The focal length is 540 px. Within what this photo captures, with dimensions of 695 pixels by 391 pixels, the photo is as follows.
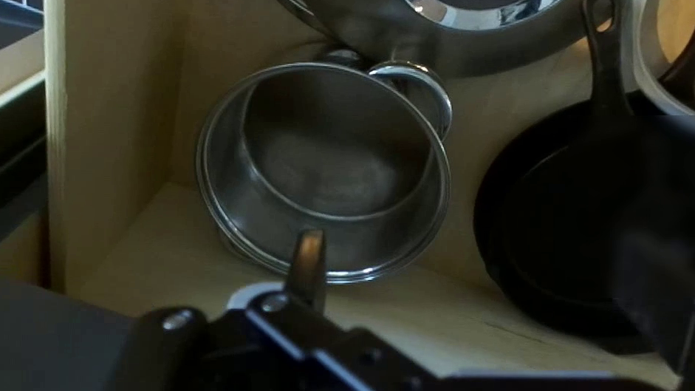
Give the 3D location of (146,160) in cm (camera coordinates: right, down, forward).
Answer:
(-19.1, -3.4, 52.5)

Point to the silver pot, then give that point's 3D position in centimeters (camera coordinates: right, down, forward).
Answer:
(334, 150), at (-1.2, -4.5, 53.6)

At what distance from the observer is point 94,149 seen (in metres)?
0.427

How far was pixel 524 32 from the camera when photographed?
39.0 cm

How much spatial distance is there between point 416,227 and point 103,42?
0.291 metres

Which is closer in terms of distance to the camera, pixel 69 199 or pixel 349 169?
pixel 69 199

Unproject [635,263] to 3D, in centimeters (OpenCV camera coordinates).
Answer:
(7.9, 1.9, 14.6)

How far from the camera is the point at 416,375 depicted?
8.7cm

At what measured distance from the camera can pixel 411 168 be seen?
1.712 ft

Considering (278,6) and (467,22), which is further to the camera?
(278,6)

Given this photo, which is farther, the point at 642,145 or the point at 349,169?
the point at 349,169

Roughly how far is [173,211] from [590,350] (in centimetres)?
45.8

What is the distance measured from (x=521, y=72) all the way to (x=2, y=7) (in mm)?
454

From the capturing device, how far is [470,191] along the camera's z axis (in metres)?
0.547

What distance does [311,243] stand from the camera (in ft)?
0.479

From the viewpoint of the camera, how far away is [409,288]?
0.575 meters

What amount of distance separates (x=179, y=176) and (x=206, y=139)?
142 mm

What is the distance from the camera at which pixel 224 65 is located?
51.6 cm
